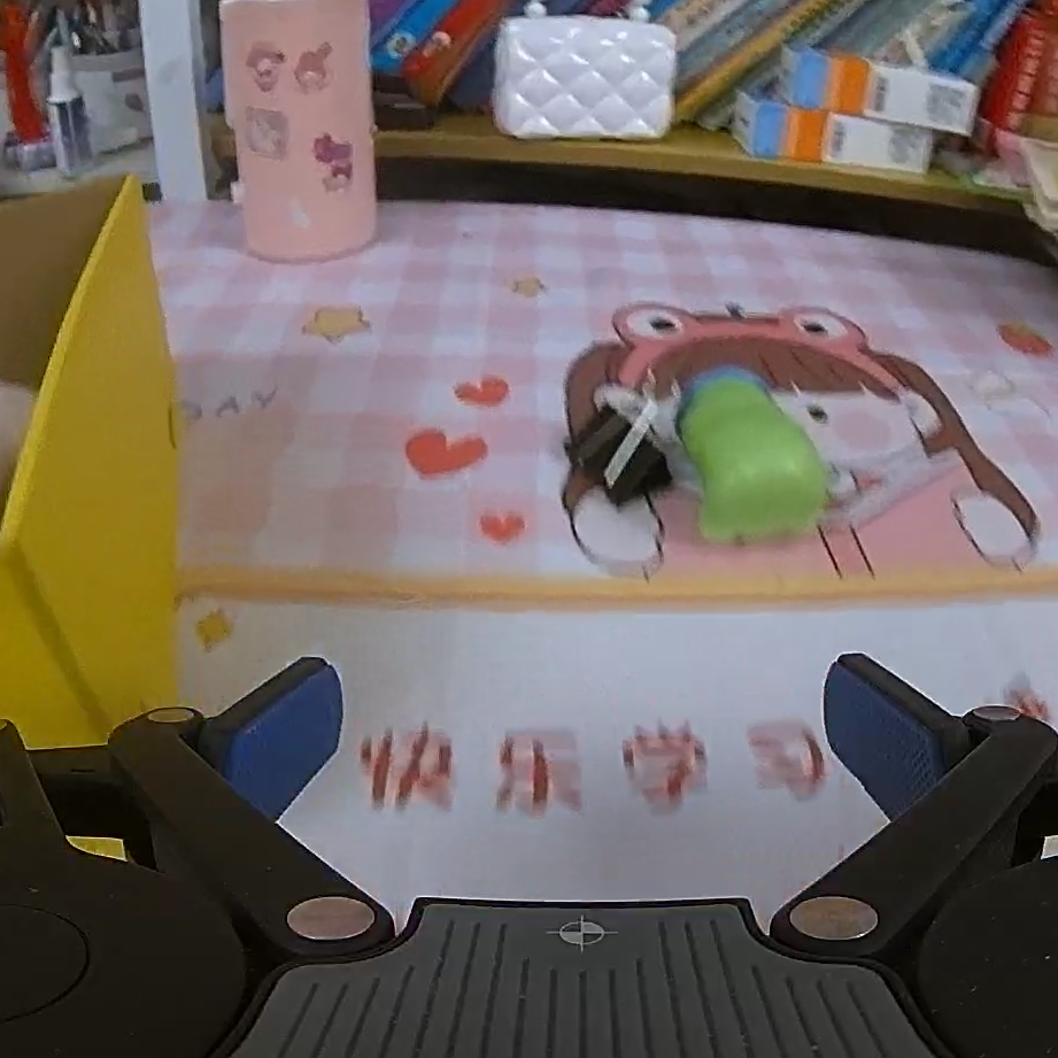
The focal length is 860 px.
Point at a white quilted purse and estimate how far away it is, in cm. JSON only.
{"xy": [587, 68], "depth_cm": 54.6}
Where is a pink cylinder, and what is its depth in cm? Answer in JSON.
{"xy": [299, 117], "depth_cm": 43.4}
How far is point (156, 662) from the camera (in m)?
0.221
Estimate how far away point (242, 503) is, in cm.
31.7
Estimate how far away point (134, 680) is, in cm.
19.2
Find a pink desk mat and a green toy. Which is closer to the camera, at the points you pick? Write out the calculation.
Pink desk mat: pixel (376, 311), depth ≈ 44.4 cm
Green toy: pixel (750, 461), depth ≈ 30.4 cm
Comparison: 30.4 < 44.4
Answer: green toy
